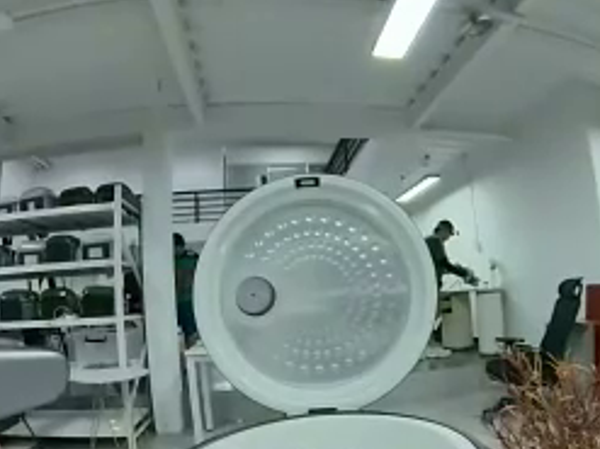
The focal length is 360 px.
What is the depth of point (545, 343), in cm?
254.1
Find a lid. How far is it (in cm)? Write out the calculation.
Location: (312, 292)
Endpoints: (195, 293), (436, 293)
Span in the image = 436 - 195 = 241 px
True span ~ 26.7 cm
Depth = focal length * true span / span in the image = 360 * 26.7 / 241 = 39.9 cm
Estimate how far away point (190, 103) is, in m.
2.708
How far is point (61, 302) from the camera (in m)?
2.498
